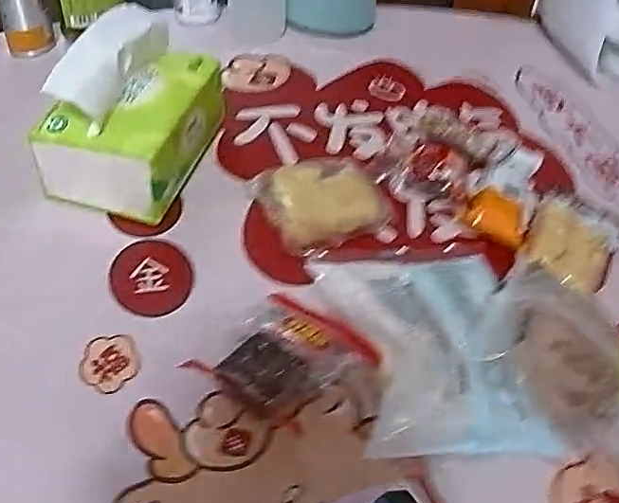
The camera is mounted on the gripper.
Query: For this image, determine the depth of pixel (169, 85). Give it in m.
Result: 0.394 m.
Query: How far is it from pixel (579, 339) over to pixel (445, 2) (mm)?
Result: 581 mm.
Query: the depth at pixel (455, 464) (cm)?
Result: 30.9 cm.
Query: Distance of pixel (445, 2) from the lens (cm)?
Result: 74.9 cm.
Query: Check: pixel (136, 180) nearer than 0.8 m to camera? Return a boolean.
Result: True
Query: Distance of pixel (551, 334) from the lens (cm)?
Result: 31.4 cm.
